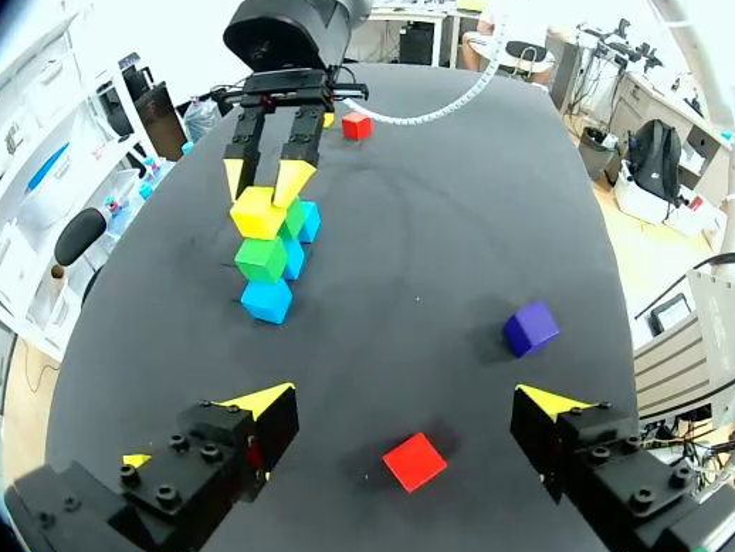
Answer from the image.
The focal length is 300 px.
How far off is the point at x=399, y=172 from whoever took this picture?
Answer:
0.353 m
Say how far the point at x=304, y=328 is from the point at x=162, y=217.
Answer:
0.304 m
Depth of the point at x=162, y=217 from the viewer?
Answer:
0.361 m
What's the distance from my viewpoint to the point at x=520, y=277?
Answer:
0.257 m
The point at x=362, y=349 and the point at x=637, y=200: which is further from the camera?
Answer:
the point at x=637, y=200
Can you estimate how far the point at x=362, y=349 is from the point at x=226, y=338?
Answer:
0.128 m
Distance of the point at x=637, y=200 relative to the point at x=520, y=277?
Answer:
1.699 m
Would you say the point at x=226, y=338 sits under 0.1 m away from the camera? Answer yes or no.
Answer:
no
